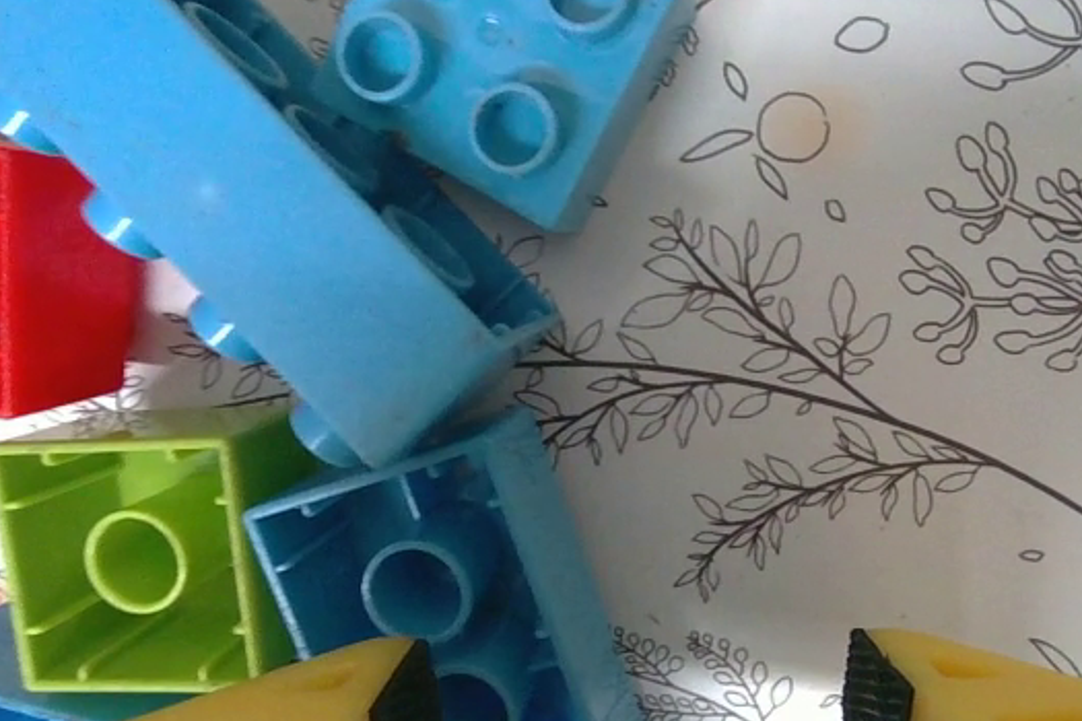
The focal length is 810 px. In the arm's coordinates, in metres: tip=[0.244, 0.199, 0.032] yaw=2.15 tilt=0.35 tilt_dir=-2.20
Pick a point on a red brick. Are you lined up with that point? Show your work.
Red brick: at (38, 283)
Where the gripper would land: (657, 599)
Error right in the image ≈ -0.072 m
Error up in the image ≈ 0.046 m
Image right, in the arm's axes = (cos(yaw), sin(yaw)) = (cos(2.15), sin(2.15)) = (-0.547, 0.837)
Image up, in the arm's axes = (-sin(yaw), cos(yaw)) = (-0.837, -0.547)
Move = error right · image right + error up · image up = -0.072 · (-0.547, 0.837) + 0.046 · (-0.837, -0.547) = (0.001, -0.085) m
New position = tip + move = (0.244, 0.199) + (0.001, -0.085) = (0.245, 0.114) m
Distance to move = √(0.001² + (-0.085)²) = 0.085 m
Lined up (within 0.02 m)? 0.085 ≥ 0.02, so no
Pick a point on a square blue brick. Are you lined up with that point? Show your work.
Square blue brick: at (512, 44)
Where the gripper would land: (657, 599)
Error right in the image ≈ -0.013 m
Error up in the image ≈ 0.070 m
Image right, in the arm's axes = (cos(yaw), sin(yaw)) = (cos(2.15), sin(2.15)) = (-0.547, 0.837)
Image up, in the arm's axes = (-sin(yaw), cos(yaw)) = (-0.837, -0.547)
Move = error right · image right + error up · image up = -0.013 · (-0.547, 0.837) + 0.070 · (-0.837, -0.547) = (-0.051, -0.049) m
New position = tip + move = (0.244, 0.199) + (-0.051, -0.049) = (0.193, 0.150) m
Distance to move = √((-0.051)² + (-0.049)²) = 0.071 m
Lined up (within 0.02 m)? 0.071 ≥ 0.02, so no
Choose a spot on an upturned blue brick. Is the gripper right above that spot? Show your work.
Upturned blue brick: at (462, 635)
Where the gripper would land: (657, 599)
Error right in the image ≈ -0.022 m
Error up in the image ≈ 0.003 m
Image right, in the arm's axes = (cos(yaw), sin(yaw)) = (cos(2.15), sin(2.15)) = (-0.547, 0.837)
Image up, in the arm's axes = (-sin(yaw), cos(yaw)) = (-0.837, -0.547)
Move = error right · image right + error up · image up = -0.022 · (-0.547, 0.837) + 0.003 · (-0.837, -0.547) = (0.010, -0.020) m
New position = tip + move = (0.244, 0.199) + (0.010, -0.020) = (0.254, 0.179) m
Distance to move = √(0.010² + (-0.020)²) = 0.022 m
Lined up (within 0.02 m)? 0.022 ≥ 0.02, so no
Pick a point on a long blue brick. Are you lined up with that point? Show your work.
Long blue brick: at (235, 180)
Where the gripper would land: (657, 599)
Error right in the image ≈ -0.038 m
Error up in the image ≈ 0.056 m
Image right, in the arm's axes = (cos(yaw), sin(yaw)) = (cos(2.15), sin(2.15)) = (-0.547, 0.837)
Image up, in the arm's axes = (-sin(yaw), cos(yaw)) = (-0.837, -0.547)
Move = error right · image right + error up · image up = -0.038 · (-0.547, 0.837) + 0.056 · (-0.837, -0.547) = (-0.026, -0.062) m
New position = tip + move = (0.244, 0.199) + (-0.026, -0.062) = (0.218, 0.137) m
Distance to move = √((-0.026)² + (-0.062)²) = 0.067 m
Lined up (within 0.02 m)? 0.067 ≥ 0.02, so no
